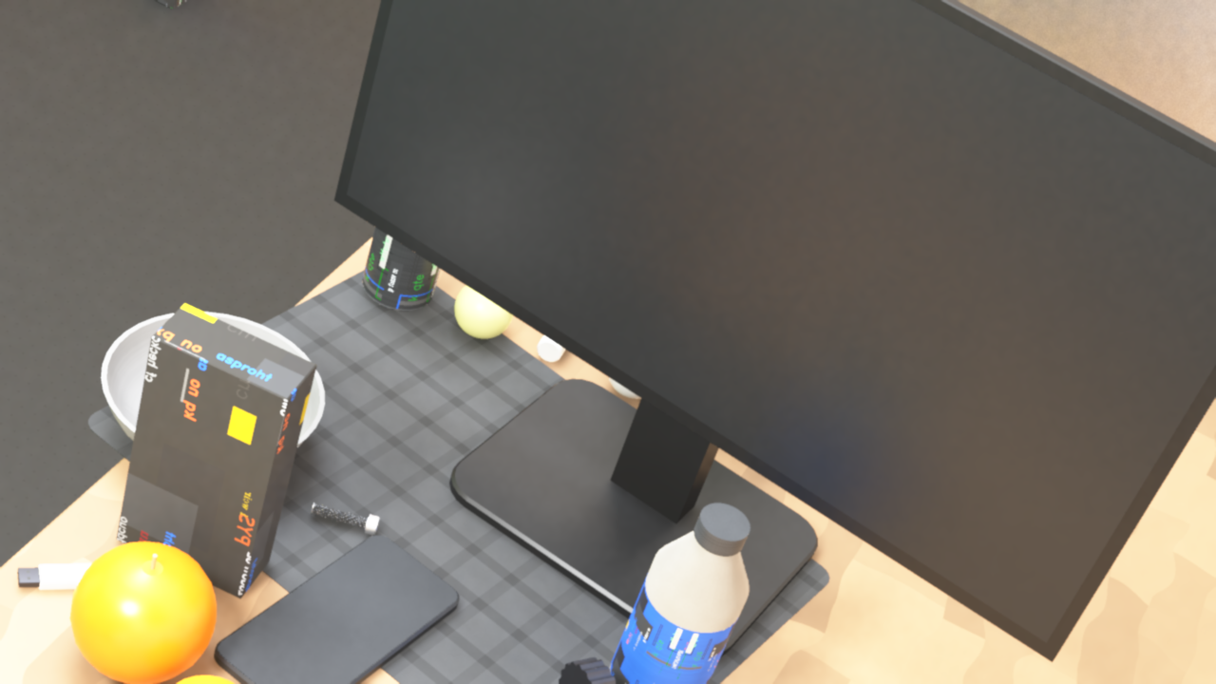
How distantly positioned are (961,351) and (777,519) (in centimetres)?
26.7

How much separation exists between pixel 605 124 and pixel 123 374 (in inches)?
13.86

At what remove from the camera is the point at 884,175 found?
115.6 cm

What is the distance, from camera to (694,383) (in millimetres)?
1296

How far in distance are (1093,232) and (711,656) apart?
1.096ft

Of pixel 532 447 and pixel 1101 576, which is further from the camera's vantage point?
pixel 532 447

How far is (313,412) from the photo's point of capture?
4.322 feet

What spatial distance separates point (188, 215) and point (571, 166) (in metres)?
1.844

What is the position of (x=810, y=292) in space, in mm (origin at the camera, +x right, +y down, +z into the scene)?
(121, -30, 1218)

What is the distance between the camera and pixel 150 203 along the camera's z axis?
3.013 m

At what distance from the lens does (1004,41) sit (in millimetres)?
1082

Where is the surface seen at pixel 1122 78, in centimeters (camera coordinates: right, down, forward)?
(40.1, -20.5, 159.0)

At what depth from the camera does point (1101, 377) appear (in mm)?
1138

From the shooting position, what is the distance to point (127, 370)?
1.316m

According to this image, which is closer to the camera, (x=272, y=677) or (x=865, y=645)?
(x=272, y=677)

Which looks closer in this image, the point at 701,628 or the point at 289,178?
the point at 701,628

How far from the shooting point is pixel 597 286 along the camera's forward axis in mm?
1305
